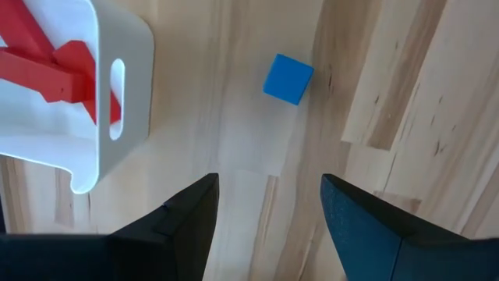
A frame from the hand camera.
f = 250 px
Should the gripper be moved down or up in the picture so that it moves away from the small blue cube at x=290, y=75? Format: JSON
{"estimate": "down"}
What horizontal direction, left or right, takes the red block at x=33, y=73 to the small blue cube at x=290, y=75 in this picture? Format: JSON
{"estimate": "right"}
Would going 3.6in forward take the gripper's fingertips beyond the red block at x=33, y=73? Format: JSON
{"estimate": false}
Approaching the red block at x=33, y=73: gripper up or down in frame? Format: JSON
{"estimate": "up"}
